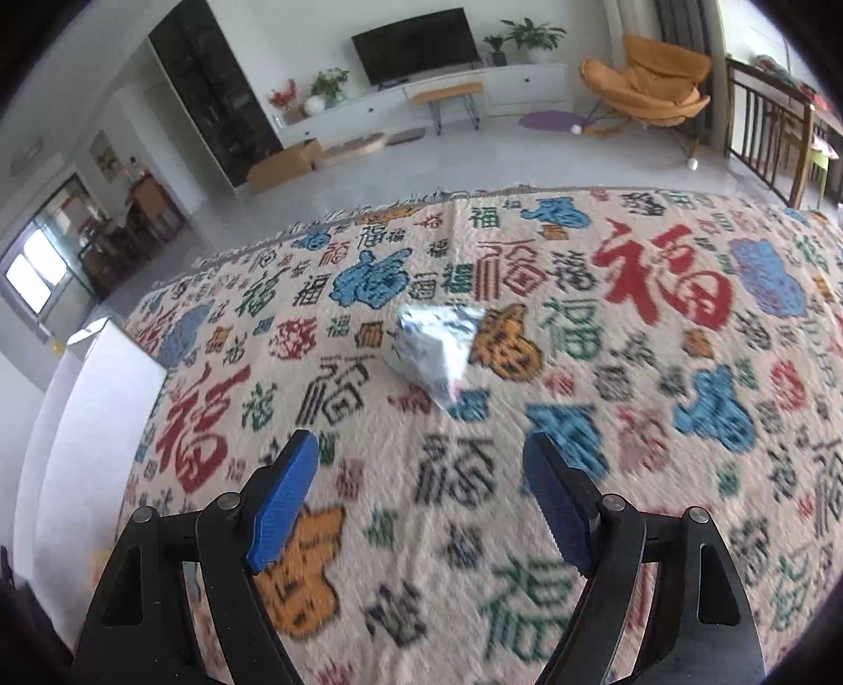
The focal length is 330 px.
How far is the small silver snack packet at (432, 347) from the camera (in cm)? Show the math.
Real span: about 4.3 cm
Edges: (394, 334), (468, 360)
Span in the image = sqrt((468 - 394)^2 + (360 - 334)^2) = 78 px
Depth = focal length * real span / span in the image = 330 * 4.3 / 78 = 18.2 cm
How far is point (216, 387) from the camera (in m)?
0.252
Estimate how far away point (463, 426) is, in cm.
17.2
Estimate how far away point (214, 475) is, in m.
0.197
